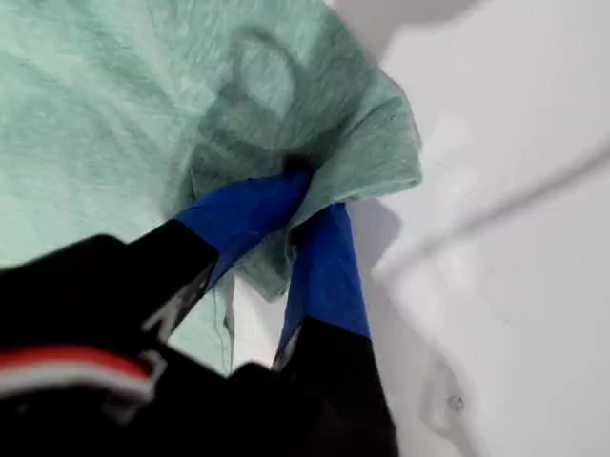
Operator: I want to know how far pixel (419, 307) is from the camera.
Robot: Looking through the camera, pixel (419, 307) is about 7.7 inches away.
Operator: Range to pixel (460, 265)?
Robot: From the lens, pixel (460, 265) is about 7.1 inches away.
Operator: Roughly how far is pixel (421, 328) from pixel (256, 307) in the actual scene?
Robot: Going straight from pixel (421, 328) to pixel (256, 307) covers 3.4 inches.
